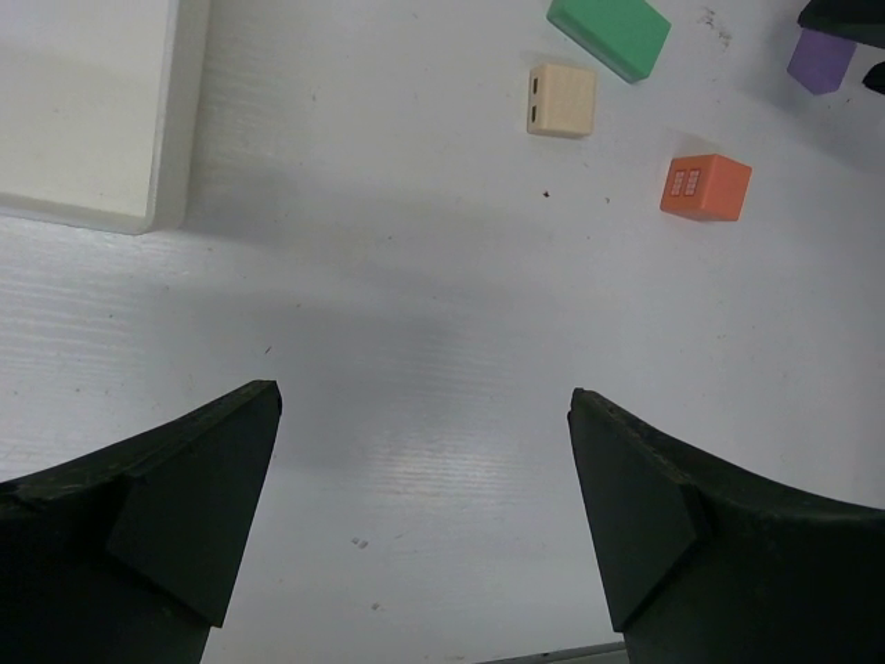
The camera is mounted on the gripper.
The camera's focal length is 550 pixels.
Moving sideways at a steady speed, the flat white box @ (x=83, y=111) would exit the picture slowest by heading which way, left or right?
right

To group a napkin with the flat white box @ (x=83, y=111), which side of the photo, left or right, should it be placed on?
left

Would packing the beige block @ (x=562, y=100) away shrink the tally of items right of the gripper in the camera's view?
yes

